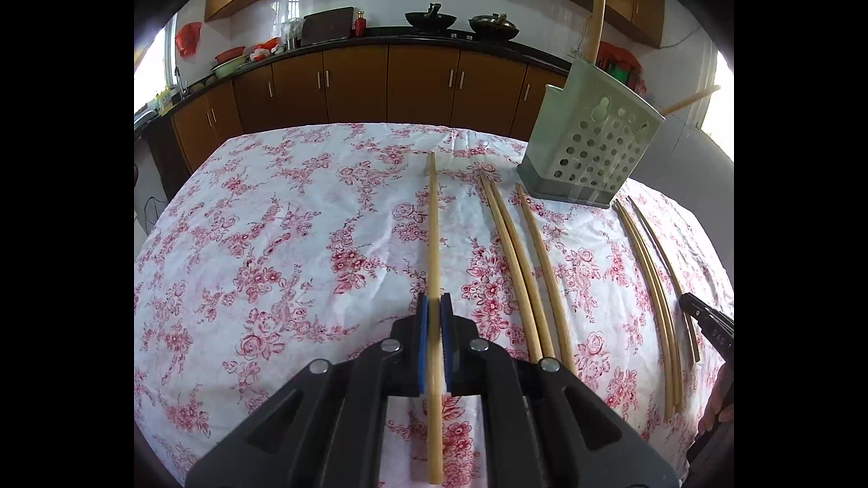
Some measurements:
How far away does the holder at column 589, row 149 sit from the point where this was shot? 0.162 meters, roughly.
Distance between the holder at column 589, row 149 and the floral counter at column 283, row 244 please I'd say 0.265 meters.
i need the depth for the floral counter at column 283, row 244 About 0.141 meters.
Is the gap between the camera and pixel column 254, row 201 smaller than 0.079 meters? No
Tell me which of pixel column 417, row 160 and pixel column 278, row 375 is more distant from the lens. Pixel column 417, row 160, by depth.
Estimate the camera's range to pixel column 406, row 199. Maybe 0.183 meters.
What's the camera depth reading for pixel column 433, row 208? Estimated at 0.176 meters.
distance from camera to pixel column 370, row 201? The camera is 0.178 meters from pixel column 370, row 201.
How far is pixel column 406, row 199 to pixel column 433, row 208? It comes to 0.024 meters.
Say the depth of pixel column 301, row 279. Close to 0.127 meters.
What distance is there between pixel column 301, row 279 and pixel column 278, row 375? About 0.062 meters.
